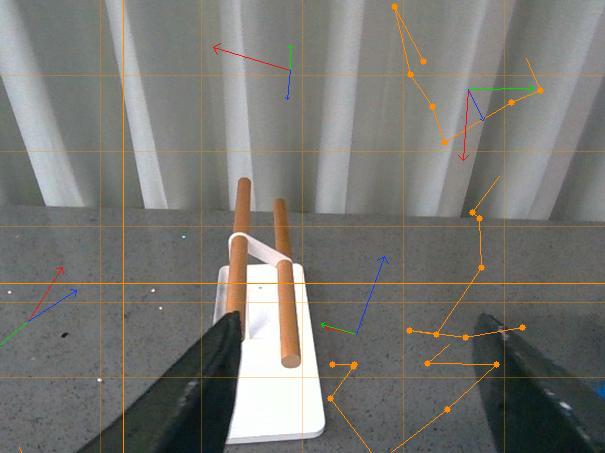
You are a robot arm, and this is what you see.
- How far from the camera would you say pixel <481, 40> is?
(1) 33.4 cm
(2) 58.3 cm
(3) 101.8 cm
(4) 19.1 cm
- (2)
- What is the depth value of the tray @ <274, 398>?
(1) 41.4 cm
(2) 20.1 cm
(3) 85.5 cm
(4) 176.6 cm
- (1)
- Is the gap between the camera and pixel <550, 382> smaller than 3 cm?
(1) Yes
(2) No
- (2)
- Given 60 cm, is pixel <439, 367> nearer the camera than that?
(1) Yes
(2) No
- (1)
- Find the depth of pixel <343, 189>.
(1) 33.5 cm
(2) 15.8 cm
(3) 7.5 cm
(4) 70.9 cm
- (4)
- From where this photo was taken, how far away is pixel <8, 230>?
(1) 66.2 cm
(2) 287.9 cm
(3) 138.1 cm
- (1)
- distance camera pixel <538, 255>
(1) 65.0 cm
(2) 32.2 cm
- (1)
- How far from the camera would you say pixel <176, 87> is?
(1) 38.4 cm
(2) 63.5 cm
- (2)
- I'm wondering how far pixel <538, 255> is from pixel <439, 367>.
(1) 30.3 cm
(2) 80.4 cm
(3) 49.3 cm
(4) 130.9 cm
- (1)
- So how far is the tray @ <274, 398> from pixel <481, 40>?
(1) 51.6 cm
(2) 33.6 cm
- (1)
